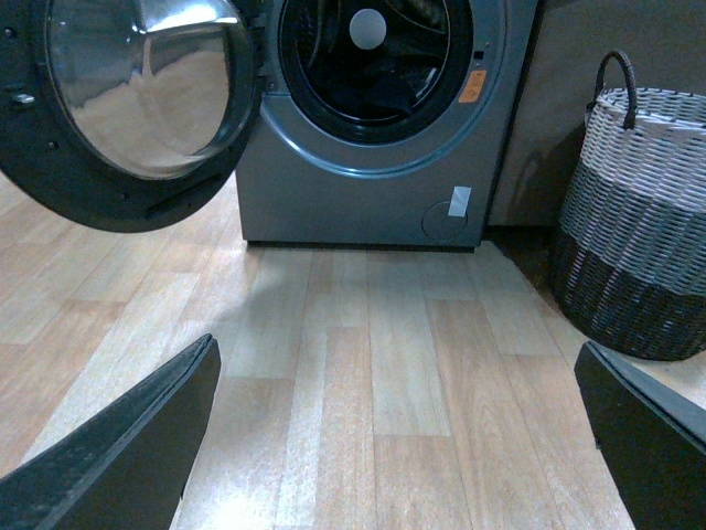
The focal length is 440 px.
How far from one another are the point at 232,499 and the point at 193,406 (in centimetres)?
59.7

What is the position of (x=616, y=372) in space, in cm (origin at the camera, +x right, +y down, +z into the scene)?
(5.3, 2.1, 8.8)

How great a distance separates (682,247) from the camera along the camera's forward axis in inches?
29.01

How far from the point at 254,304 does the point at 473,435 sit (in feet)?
1.693

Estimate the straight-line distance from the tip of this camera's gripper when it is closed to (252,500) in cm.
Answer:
59.6

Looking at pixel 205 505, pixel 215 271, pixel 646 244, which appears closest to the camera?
pixel 205 505

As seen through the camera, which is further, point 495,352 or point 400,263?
point 400,263

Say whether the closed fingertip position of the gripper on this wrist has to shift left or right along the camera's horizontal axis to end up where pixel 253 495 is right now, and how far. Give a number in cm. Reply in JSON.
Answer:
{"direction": "left", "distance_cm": 14.8}

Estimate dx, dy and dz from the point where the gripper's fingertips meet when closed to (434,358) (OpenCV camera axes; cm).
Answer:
(14.7, 15.0, 74.9)

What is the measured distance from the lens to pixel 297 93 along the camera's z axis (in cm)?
89.1

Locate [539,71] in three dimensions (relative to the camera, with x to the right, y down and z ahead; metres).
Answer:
(0.387, -0.413, 0.902)

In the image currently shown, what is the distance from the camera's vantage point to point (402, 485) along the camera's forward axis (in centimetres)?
62.9

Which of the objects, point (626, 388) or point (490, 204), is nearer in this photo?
point (626, 388)

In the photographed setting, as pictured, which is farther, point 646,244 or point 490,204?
point 490,204

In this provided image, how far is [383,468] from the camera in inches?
25.59

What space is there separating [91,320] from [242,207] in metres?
0.398

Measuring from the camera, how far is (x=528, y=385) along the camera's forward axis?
80.4 centimetres

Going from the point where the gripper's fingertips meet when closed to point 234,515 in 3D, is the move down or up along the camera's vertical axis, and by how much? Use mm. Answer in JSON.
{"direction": "down", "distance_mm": 305}

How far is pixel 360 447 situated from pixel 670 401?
25.62 inches

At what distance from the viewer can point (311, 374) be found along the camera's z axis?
799mm

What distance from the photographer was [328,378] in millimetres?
796

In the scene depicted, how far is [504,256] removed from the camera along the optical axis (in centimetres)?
117.3

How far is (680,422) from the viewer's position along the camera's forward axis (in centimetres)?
7.5

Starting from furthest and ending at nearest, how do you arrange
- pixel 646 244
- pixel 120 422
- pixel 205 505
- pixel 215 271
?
pixel 215 271 → pixel 646 244 → pixel 205 505 → pixel 120 422

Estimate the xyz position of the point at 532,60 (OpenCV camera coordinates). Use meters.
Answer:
(0.366, -0.430, 0.890)

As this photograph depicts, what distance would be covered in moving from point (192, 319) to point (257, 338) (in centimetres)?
14.7

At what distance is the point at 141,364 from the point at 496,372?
2.150ft
